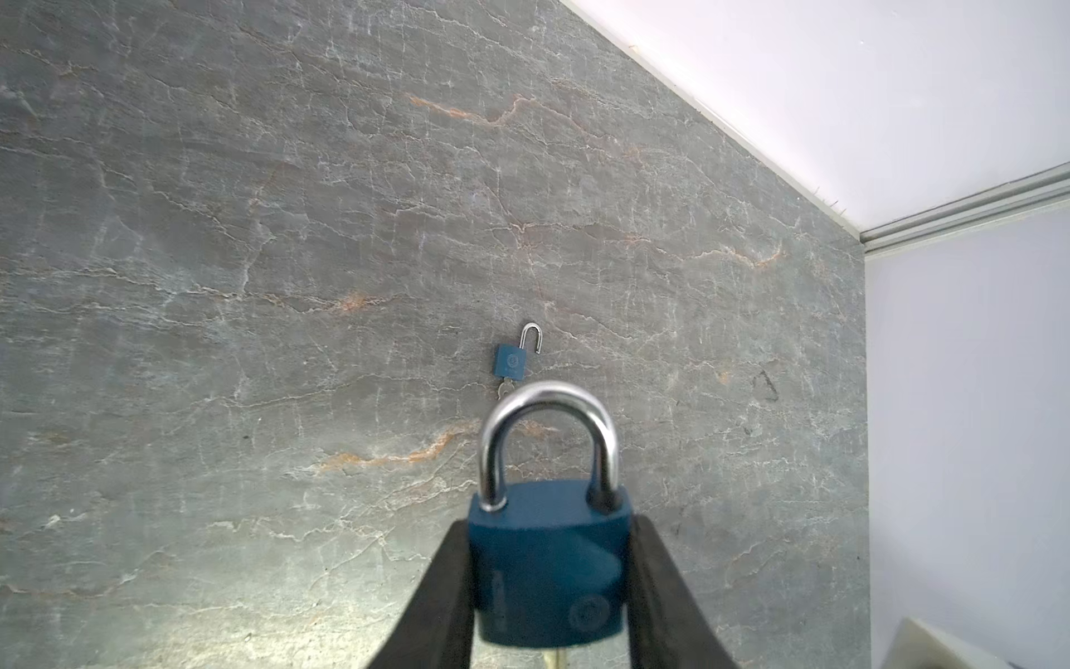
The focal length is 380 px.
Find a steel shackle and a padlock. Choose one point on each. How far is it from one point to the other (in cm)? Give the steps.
Steel shackle: pixel (536, 396), depth ≈ 8.1 cm
Padlock: pixel (548, 542), depth ≈ 8.0 cm
Difference across the image ≈ 2.9 cm
Depth difference = 8.1 - 8.0 = 0.1 cm
Total distance = sqrt(difference across the image^2 + depth difference^2) = sqrt(2.9^2 + 0.1^2) = 2.9 cm
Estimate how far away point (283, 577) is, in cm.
22.8
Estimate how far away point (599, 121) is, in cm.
40.1
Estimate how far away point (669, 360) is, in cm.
39.3
